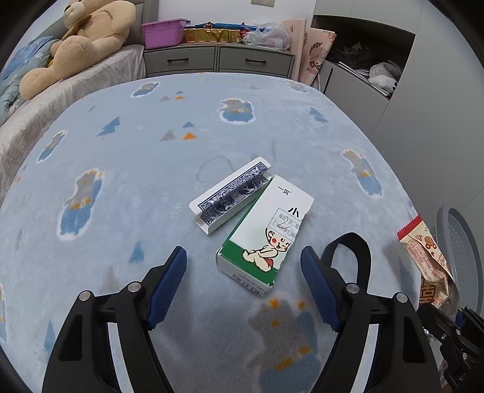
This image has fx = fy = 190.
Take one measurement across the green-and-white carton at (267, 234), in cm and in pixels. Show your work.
Actual span ~ 3.5 cm
Edges: (242, 217), (288, 248)
Apparent span = sqrt((288 - 242)**2 + (248 - 217)**2) = 55 px
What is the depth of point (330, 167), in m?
0.21
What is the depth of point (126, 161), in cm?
17.4
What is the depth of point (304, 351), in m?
0.10
